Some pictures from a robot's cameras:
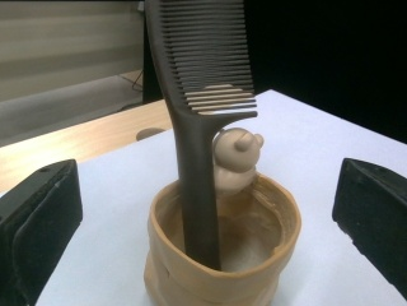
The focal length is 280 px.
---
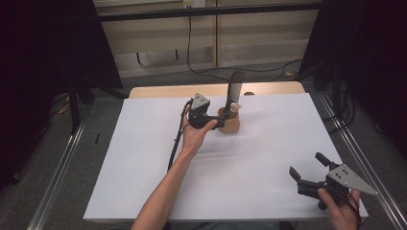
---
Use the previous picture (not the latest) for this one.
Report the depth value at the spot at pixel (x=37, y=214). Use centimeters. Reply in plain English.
Approximately 6.4 cm.

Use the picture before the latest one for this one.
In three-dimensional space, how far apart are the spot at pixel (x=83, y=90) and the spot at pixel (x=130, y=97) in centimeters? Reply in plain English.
I'd say 32.3 cm.

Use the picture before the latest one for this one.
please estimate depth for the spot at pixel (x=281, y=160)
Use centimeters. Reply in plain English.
32.0 cm.

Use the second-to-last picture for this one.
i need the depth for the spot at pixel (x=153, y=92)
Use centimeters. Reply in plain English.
Somewhere near 127.2 cm.

